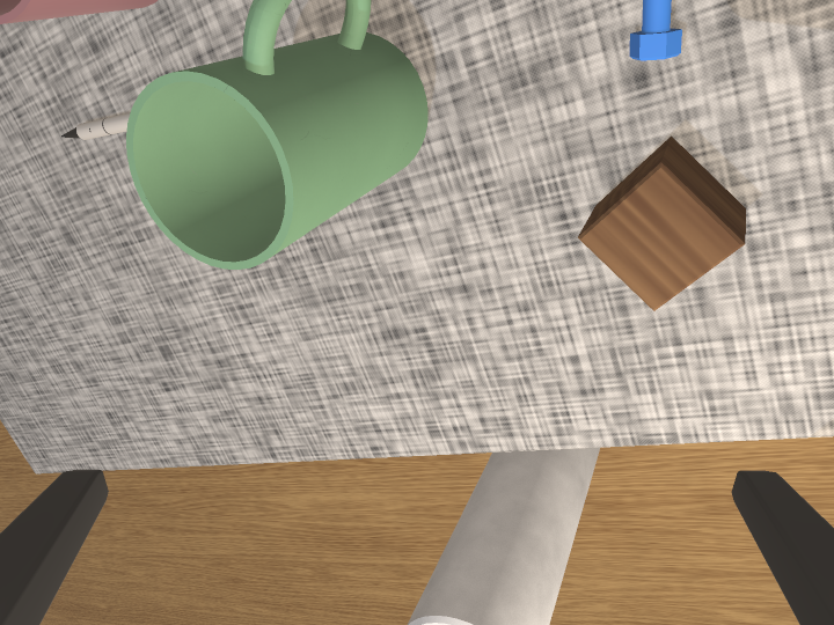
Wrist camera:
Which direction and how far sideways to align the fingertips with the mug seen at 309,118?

36 mm left

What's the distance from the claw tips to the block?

roughly 183 mm

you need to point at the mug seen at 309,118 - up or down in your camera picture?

up

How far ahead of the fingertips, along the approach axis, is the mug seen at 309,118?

roughly 157 mm

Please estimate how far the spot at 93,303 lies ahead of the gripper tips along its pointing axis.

roughly 335 mm

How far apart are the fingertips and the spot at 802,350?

roughly 252 mm

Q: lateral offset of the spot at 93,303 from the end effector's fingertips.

221 mm left

